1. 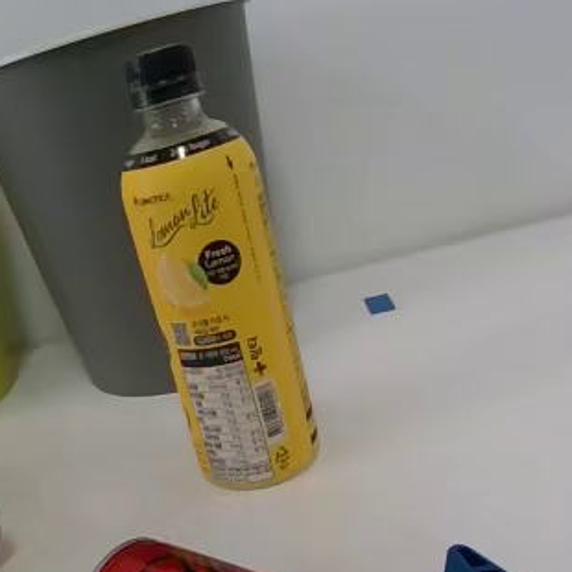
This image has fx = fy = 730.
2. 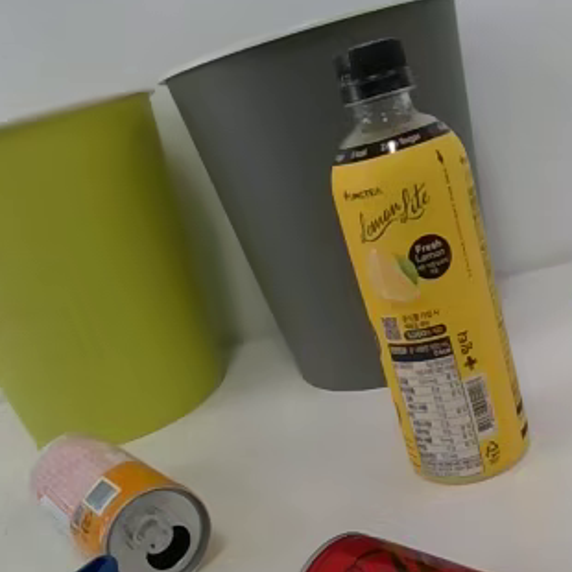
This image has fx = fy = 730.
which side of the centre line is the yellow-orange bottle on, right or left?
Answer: right
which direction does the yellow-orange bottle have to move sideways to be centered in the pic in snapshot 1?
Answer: right
